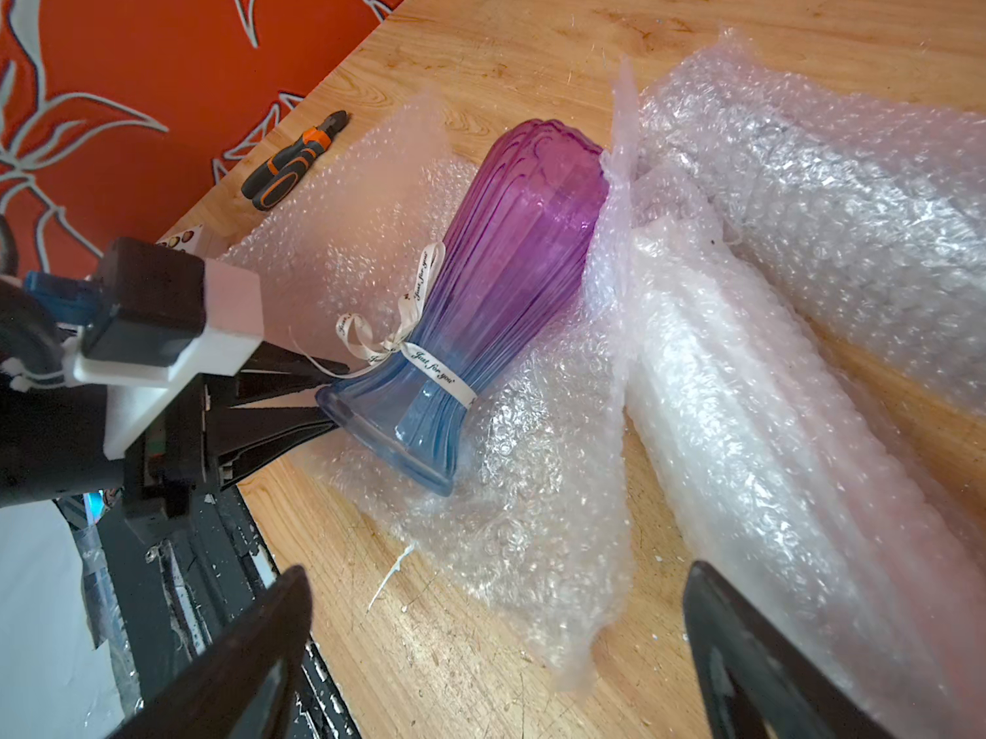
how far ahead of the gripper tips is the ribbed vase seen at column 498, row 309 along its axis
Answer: Estimated 17.3cm.
